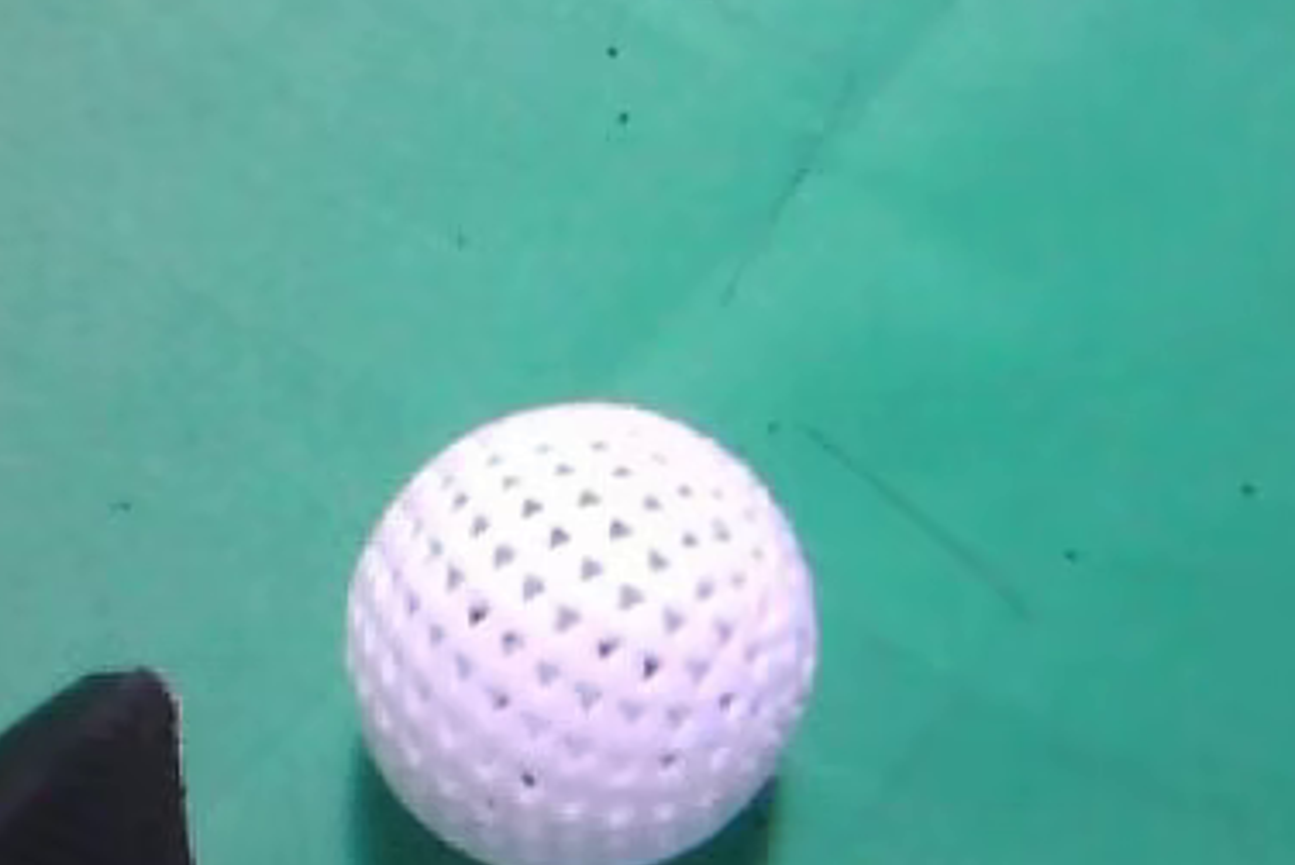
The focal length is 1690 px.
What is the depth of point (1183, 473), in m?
0.179
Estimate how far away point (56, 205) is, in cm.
17.1
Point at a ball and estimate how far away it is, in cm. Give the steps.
Pixel: (580, 635)
Edge pixels: (349, 642), (817, 642)
Span in pixels = 817 - 349 = 468 px
Real span ≈ 3.7 cm
Distance from the camera = focal length · real span / span in pixels = 1690 · 3.7 / 468 = 13.4 cm
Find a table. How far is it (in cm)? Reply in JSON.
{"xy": [1217, 112], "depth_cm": 18.4}
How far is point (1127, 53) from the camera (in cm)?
18.4
